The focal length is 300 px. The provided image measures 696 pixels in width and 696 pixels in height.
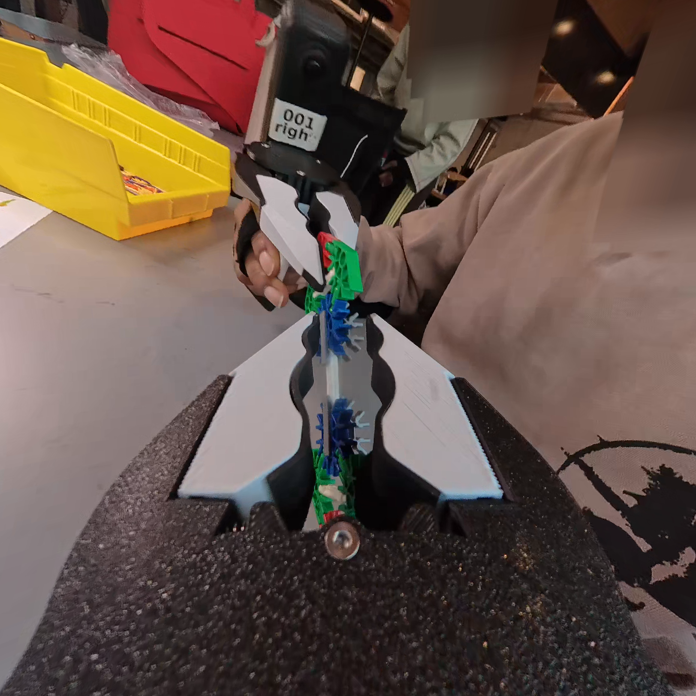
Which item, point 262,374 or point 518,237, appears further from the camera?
point 518,237

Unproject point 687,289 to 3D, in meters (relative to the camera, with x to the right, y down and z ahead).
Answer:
(0.222, -0.039, 0.198)

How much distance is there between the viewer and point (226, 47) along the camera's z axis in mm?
695

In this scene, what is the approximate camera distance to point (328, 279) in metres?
0.163

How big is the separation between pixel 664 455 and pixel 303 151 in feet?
1.102

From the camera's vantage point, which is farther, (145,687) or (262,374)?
(262,374)

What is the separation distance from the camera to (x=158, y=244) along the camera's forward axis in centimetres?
36.1

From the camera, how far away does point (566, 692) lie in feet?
0.123

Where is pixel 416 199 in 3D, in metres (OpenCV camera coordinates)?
(0.273, -0.590, 1.198)

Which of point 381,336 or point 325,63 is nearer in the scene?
point 381,336

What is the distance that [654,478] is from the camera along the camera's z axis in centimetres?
19.0

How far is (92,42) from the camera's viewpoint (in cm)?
105.0

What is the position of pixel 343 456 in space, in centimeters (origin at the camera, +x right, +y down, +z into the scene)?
(-0.2, 4.6, 12.8)

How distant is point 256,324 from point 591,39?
18.033 ft

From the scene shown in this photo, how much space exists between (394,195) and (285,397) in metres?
1.295

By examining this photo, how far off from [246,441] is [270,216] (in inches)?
5.76

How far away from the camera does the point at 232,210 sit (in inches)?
21.36

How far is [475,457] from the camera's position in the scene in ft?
0.233

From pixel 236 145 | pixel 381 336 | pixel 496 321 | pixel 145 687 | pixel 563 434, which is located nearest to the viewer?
pixel 145 687

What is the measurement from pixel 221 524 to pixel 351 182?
1.288 m

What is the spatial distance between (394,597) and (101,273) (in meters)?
0.356

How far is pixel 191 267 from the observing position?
356 millimetres

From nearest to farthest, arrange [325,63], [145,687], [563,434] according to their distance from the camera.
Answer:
[145,687]
[325,63]
[563,434]
